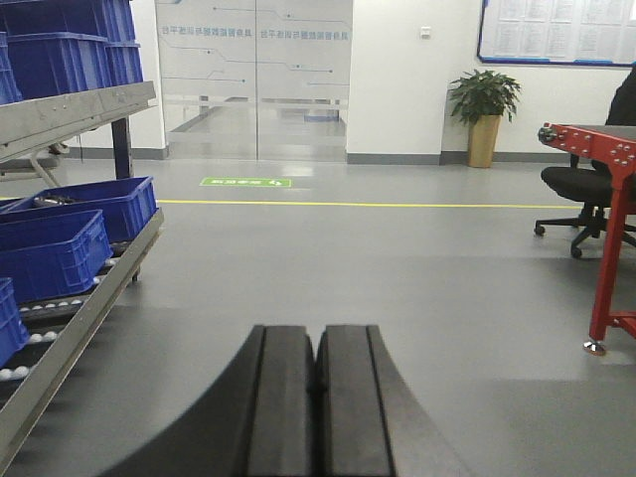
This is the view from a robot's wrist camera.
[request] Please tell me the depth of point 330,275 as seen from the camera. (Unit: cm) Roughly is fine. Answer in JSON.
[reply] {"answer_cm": 236}
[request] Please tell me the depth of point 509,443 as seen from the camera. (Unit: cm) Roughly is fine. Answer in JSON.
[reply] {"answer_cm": 138}
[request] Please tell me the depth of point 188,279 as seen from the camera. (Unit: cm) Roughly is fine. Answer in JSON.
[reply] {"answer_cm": 229}
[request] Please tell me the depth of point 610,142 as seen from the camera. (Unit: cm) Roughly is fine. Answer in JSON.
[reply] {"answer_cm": 176}
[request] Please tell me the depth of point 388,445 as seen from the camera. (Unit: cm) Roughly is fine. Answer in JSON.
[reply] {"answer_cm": 8}
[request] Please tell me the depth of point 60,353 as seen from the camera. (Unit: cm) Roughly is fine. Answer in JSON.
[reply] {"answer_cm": 113}
